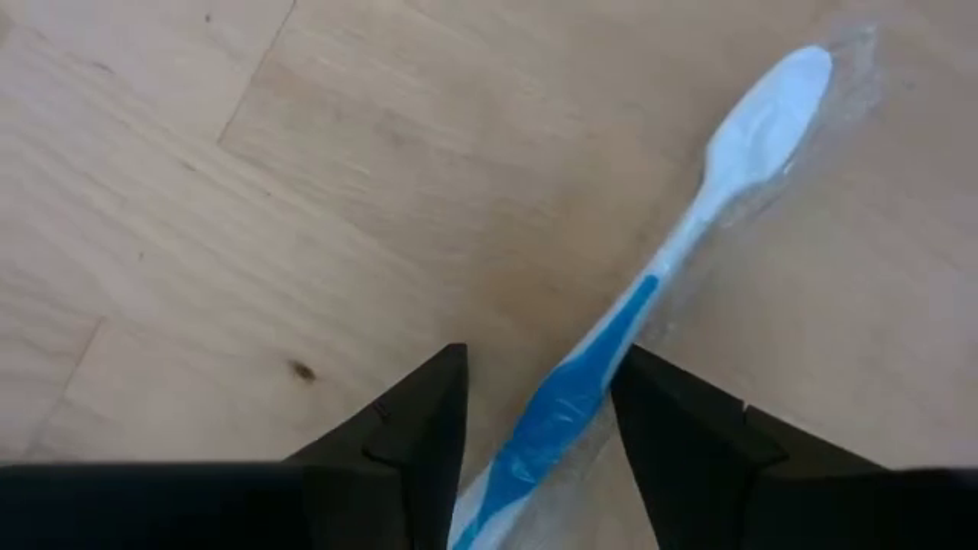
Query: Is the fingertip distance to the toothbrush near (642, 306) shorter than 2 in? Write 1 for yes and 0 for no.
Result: 1
